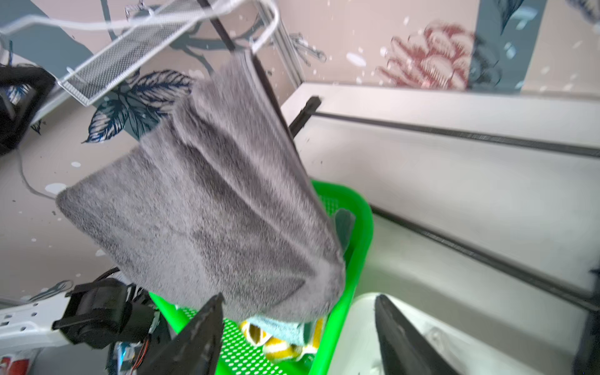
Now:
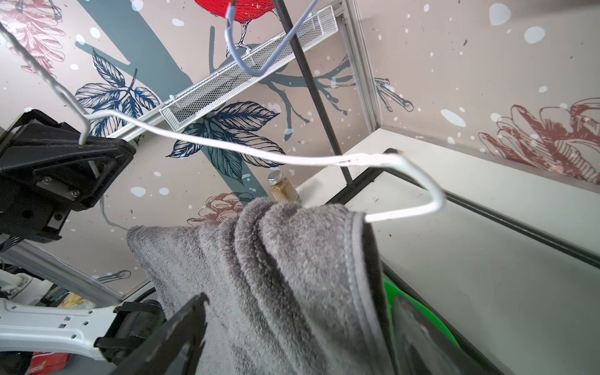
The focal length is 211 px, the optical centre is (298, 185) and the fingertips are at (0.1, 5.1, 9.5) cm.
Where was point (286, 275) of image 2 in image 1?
[217, 120]
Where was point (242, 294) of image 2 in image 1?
[191, 167]
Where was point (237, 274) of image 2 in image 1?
[184, 151]
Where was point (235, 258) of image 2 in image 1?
[178, 140]
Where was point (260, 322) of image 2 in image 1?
[211, 180]
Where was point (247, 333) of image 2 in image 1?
[202, 206]
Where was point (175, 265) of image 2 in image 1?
[123, 197]
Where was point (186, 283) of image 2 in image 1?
[138, 215]
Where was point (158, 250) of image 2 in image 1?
[100, 189]
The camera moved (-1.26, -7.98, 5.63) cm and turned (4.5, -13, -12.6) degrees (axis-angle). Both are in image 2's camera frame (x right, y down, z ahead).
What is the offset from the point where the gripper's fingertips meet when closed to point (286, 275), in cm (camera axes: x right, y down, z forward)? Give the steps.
In image 1: (217, 120)
Lens distortion: small, but non-square pixels can throw off triangulation
Depth by eye ≈ 11.3 cm
Right of the camera ≈ -0.6 cm
Down from the camera ≈ 4.5 cm
Offset = (right, down, depth) − fingertips = (-0.6, 4.5, 11.3) − (0.1, 5.1, 9.5) = (-0.7, -0.6, 1.8) cm
Between the fingers? no
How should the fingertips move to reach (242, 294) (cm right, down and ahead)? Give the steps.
In image 1: (191, 167)
Lens distortion: small
With the camera's turn undone = (191, 167) rotated by (-4.5, 13, 12.6) degrees = (250, 168)
Disparity in y = 168 − 294 = -126 px
Pixels from centre = 168 − 185 = -17 px
Depth = (focal length × move down − pixels from centre × move ahead) / disparity = (211 × (-7.98) − (-17) × 5.63) / (-126) = (-1683.78 − (-95.71)) / (-126) = -1588.07 / (-126) = 12.6 cm
Right of the camera ≈ -3.3 cm
Down from the camera ≈ 6.1 cm
Offset = (right, down, depth) − fingertips = (-3.3, 6.1, 12.6) − (0.1, 5.1, 9.5) = (-3.4, 1.0, 3.1) cm
Between the fingers? no
